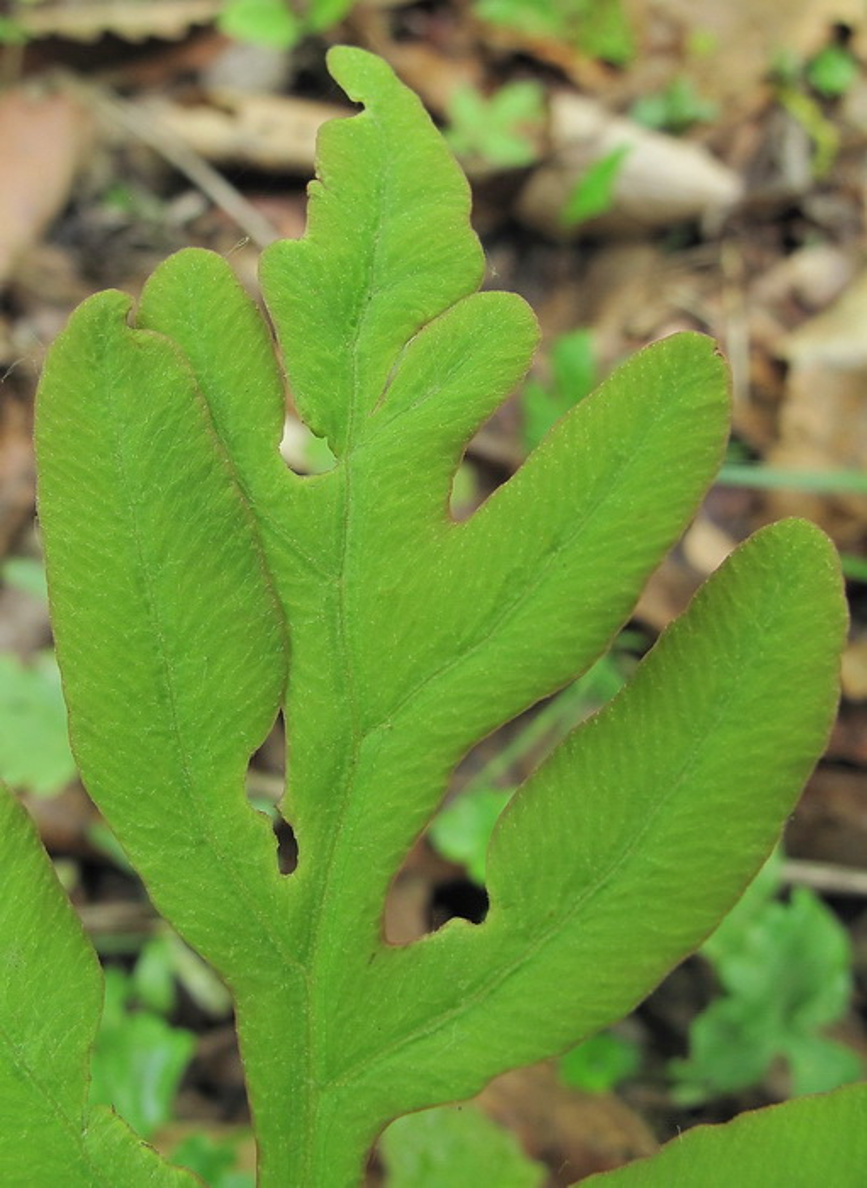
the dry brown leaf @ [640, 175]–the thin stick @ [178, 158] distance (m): 0.08
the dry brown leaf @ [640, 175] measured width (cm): 2
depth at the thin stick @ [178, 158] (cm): 33
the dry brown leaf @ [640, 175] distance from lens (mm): 334
